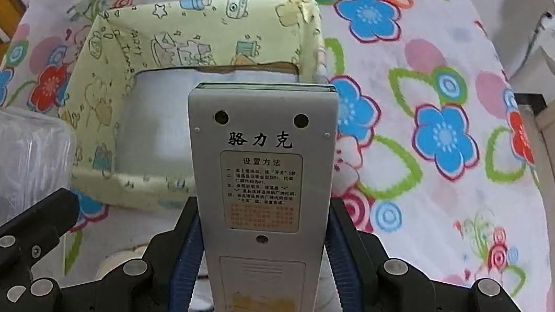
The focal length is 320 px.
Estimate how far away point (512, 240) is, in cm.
23.9
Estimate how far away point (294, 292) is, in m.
0.111
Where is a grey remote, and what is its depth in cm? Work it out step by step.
Pixel: (263, 211)
Endpoints: (199, 210), (328, 213)
Size in pixels = √((328 − 199)² + (213 − 210)²) = 129 px
Actual size ≈ 4.2 cm
Distance from the camera = focal length × actual size / size in pixels = 320 × 4.2 / 129 = 10.4 cm
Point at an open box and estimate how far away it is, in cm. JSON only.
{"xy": [101, 86], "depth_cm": 25.4}
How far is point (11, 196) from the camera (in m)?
0.112
